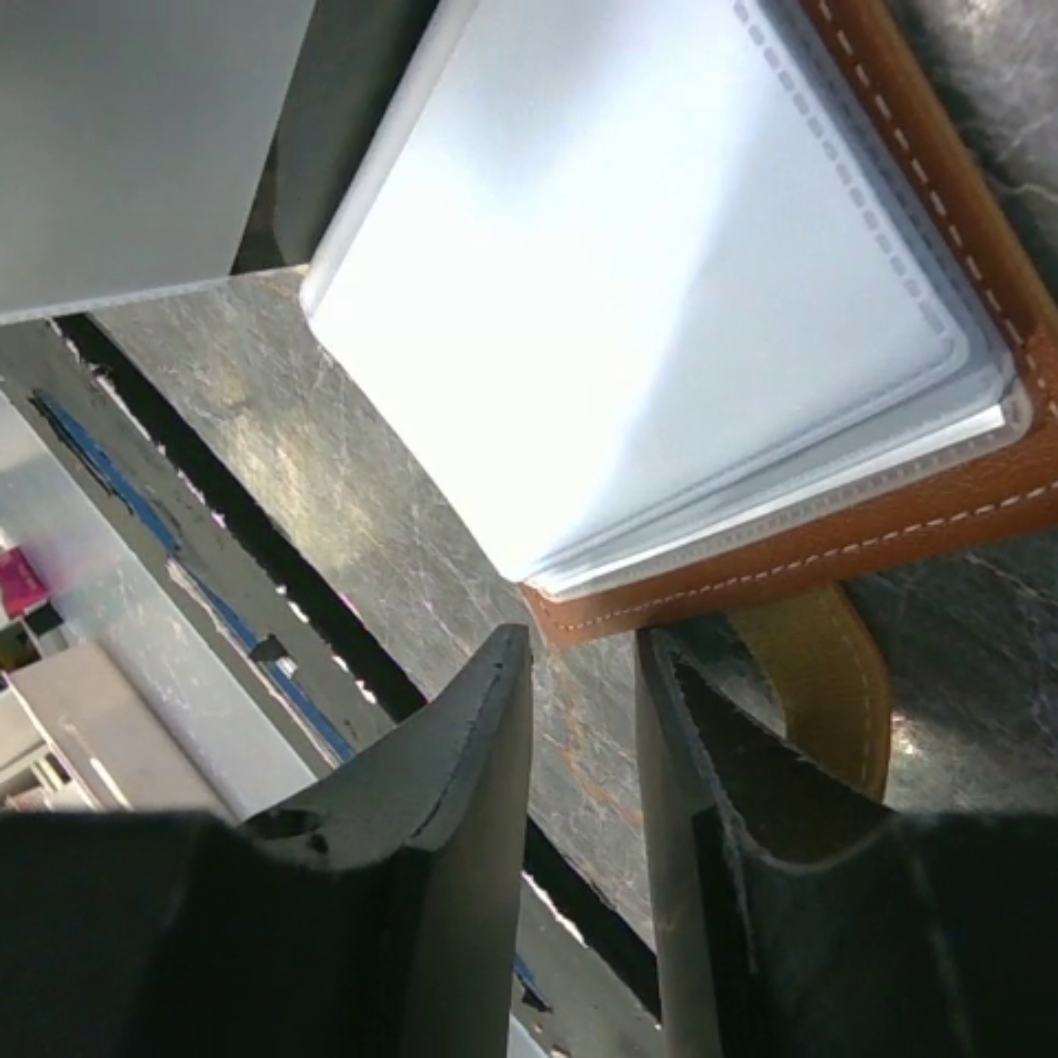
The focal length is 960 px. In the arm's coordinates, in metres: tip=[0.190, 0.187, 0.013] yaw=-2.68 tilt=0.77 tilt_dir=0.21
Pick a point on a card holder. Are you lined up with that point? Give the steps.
Card holder: pixel (1048, 483)
Spot straight below the gripper: (599, 631)
Offset right in the picture ≈ 0.055 m
Offset up in the picture ≈ 0.059 m
Picture right, in the arm's axes = (cos(yaw), sin(yaw)) = (cos(-2.68), sin(-2.68)) = (-0.895, -0.445)
Picture up, in the arm's axes = (-sin(yaw), cos(yaw)) = (0.445, -0.895)
Move = offset right · picture right + offset up · picture up = 0.055 · (-0.895, -0.445) + 0.059 · (0.445, -0.895) = (-0.023, -0.077) m
New position = tip + move = (0.190, 0.187) + (-0.023, -0.077) = (0.167, 0.110) m
Distance to move = √((-0.023)² + (-0.077)²) = 0.080 m
Lined up (within 0.02 m)? 0.080 ≥ 0.02, so no
